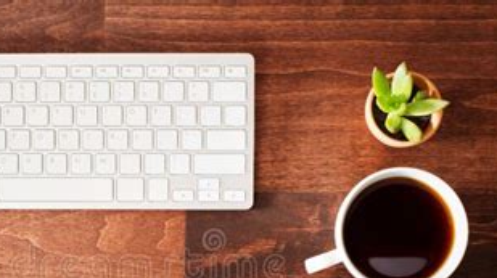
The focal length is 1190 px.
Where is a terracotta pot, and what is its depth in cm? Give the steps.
Pixel: (428, 129)
Edge pixels: (372, 134), (439, 95)
Size in the image = √((439 − 372)² + (134 − 95)²) = 78 px
True size ≈ 5.9 cm
Depth = focal length × true size ÷ size in the image = 1190 × 5.9 ÷ 78 = 90.0 cm
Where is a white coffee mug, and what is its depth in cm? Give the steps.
Pixel: (449, 257)
Edge pixels: (306, 261), (465, 212)
Size in the image = √((465 − 306)² + (261 − 212)²) = 166 px
True size ≈ 12.3 cm
Depth = focal length × true size ÷ size in the image = 1190 × 12.3 ÷ 166 = 88.2 cm
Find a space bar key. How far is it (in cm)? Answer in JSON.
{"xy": [55, 190], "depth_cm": 93.6}
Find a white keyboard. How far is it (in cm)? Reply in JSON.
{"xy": [71, 130], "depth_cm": 93.6}
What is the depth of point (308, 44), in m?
0.940
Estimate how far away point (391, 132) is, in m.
0.908
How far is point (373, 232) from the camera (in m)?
0.913
